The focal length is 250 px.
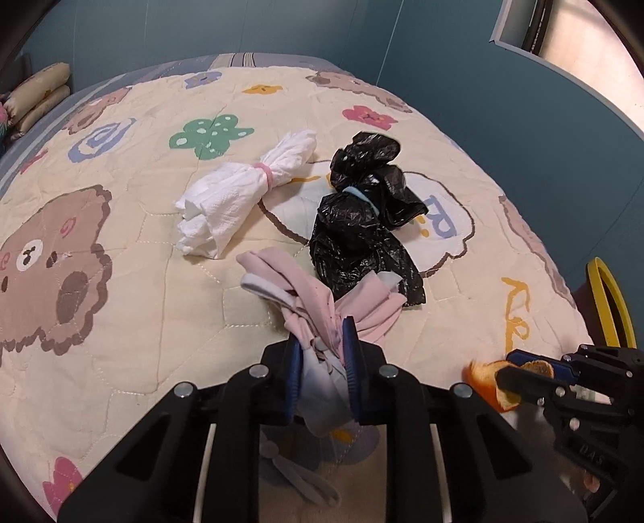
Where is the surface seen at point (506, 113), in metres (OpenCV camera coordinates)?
(0.598, -0.482, 0.529)

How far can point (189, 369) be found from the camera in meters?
0.106

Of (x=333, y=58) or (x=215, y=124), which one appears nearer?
(x=215, y=124)

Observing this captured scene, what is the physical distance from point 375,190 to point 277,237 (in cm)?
7.5

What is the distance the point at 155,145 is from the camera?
0.679 ft

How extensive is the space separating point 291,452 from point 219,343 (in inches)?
2.65

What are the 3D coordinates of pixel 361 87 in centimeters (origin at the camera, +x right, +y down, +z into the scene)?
(7.7, -35.0, 40.7)

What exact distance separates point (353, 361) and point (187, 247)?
11.7 cm

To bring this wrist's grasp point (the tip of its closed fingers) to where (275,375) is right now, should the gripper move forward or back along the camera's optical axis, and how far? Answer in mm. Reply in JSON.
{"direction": "back", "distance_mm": 52}

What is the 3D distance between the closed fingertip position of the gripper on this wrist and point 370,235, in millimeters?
61

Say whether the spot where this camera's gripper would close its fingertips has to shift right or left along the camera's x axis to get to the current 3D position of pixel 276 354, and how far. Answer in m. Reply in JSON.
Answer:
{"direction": "left", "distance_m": 0.018}

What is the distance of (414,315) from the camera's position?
14.7 centimetres

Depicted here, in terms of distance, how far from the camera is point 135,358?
0.099 meters

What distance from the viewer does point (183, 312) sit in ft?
0.405

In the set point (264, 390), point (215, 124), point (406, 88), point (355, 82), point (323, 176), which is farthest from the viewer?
point (406, 88)

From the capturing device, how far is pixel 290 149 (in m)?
0.182

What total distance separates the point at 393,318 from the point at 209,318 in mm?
102

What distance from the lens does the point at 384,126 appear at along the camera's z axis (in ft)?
1.004

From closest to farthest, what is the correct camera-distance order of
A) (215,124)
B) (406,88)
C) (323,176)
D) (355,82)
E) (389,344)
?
(389,344) < (323,176) < (215,124) < (355,82) < (406,88)

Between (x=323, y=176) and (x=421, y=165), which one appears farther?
(x=421, y=165)

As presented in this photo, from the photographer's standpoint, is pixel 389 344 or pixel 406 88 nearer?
pixel 389 344

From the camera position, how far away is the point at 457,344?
0.137 metres

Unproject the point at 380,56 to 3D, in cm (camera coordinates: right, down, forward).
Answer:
(35.5, -127.4, 111.2)

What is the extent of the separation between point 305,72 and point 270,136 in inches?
12.44

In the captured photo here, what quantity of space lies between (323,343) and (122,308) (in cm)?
12.4

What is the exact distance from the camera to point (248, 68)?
38.6 centimetres

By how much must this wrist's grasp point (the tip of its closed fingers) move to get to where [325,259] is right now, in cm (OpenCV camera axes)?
(0.1, -3.6, 1.6)
